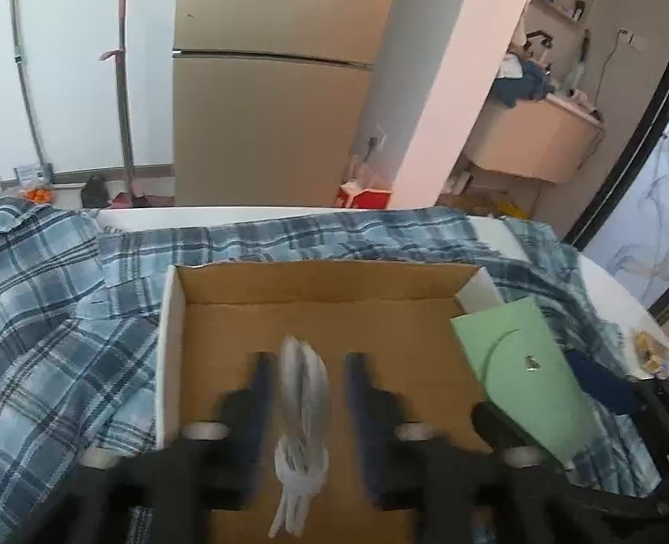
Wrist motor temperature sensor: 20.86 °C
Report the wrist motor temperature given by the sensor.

20.86 °C

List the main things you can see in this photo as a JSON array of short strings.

["open cardboard box", "bundled white cable", "green pouch", "blue plaid cloth", "black gripper", "white table", "refrigerator", "sink"]

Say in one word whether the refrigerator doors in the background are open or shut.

Shut

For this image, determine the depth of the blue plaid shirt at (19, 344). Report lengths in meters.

0.156 meters

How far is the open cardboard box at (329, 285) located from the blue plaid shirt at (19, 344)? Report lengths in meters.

0.220 meters

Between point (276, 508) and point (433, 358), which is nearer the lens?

point (276, 508)

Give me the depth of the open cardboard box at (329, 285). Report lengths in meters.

0.260 meters

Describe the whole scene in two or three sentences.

A black gripper is holding or hovering around a bundled white cable above an open cardboard box. The box sits on blue plaid cloth spread over a white table, with a green pouch at its right side. Behind the table are a beige refrigerator, a pale wall and a cluttered sink.

